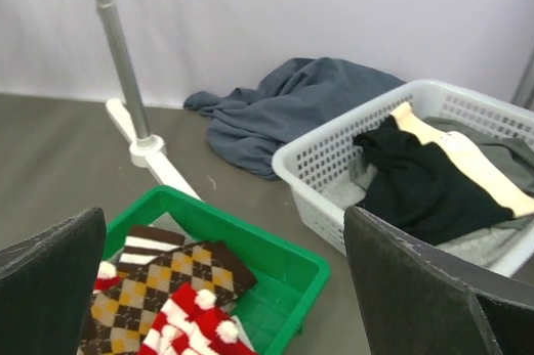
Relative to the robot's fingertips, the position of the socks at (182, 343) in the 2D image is lower.
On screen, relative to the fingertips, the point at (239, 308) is lower.
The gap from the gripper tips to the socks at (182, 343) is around 10.5 inches.
